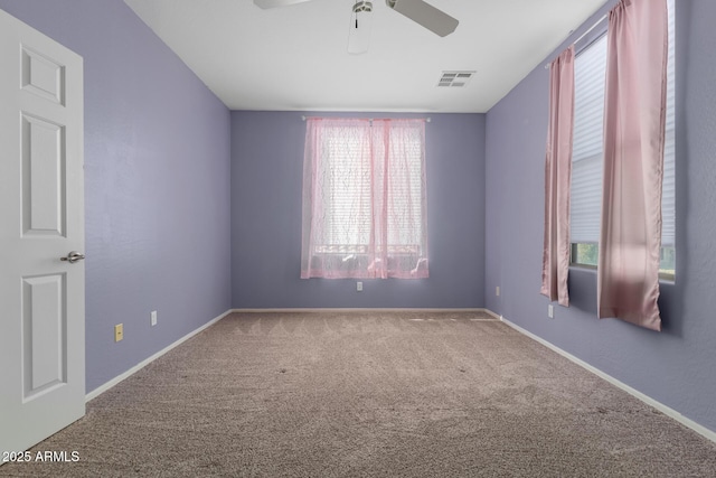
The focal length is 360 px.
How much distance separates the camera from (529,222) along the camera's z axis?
3.62 meters

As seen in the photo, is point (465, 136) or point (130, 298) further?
point (465, 136)

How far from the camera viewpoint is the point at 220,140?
14.4 feet

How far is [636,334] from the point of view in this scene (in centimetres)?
223

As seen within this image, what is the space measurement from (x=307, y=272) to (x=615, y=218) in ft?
10.8

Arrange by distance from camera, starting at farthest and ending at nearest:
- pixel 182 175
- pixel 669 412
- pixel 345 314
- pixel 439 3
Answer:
pixel 345 314 → pixel 182 175 → pixel 439 3 → pixel 669 412

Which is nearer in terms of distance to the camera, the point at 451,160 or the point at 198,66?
the point at 198,66

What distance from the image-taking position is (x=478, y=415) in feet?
6.48

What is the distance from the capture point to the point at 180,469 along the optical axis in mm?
1518

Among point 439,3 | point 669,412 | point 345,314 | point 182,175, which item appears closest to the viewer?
point 669,412

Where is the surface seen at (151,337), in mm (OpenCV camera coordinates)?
(-1623, 774, 2855)

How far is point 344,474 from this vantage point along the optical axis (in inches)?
58.7

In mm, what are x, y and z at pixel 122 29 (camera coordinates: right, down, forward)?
(-1613, -1433, 2488)

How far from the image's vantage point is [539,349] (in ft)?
10.3

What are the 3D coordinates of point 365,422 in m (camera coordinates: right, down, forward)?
(0.04, 0.96, 1.90)

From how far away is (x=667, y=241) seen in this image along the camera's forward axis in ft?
6.59

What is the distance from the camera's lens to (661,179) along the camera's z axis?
195 cm

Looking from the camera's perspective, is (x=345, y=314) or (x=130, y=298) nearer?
(x=130, y=298)

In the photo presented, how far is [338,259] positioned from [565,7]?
3.29 m

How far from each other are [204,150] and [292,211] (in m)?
1.29

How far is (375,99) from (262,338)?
2.93 metres

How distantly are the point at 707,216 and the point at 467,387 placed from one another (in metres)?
1.57

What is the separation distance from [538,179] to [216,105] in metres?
3.59
